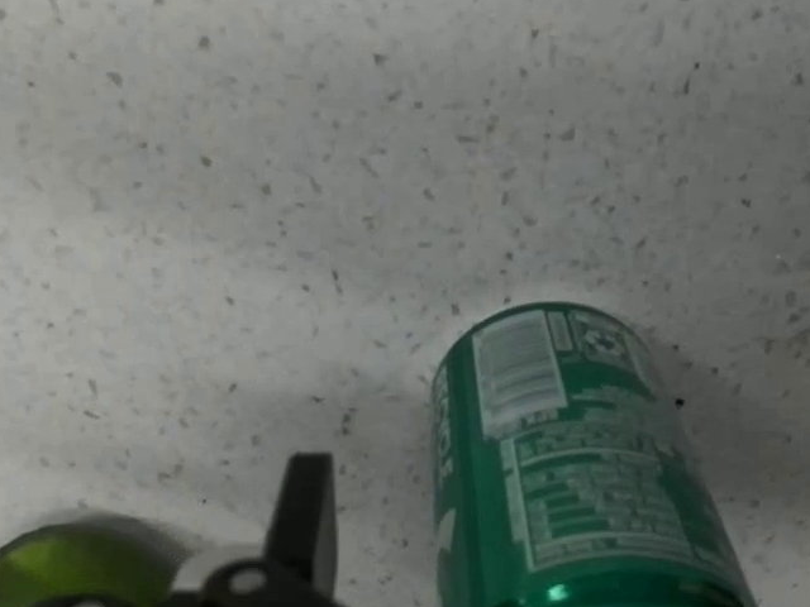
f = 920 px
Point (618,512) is 7.7 cm above the work surface.
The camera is 19.8 cm above the work surface.
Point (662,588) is 9.3 cm above the work surface.
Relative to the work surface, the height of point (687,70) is 0.0 cm.
